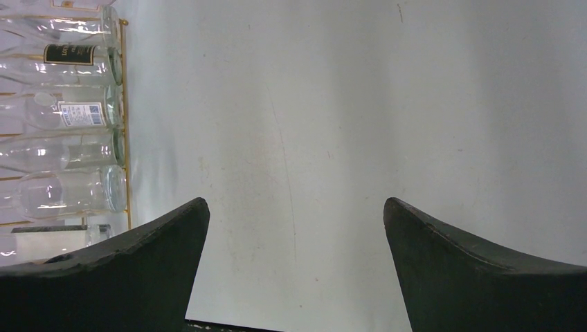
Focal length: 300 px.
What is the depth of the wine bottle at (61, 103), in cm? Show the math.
Physical span ~ 7.9 cm
Opposite edges: (61, 86), (61, 128)
Span in pixels = 128 - 86 = 42 px
Distance = focal length * physical span / span in pixels = 300 * 7.9 / 42 = 56.4 cm
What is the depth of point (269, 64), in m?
0.451
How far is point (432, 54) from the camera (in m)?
0.334
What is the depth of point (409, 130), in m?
0.341
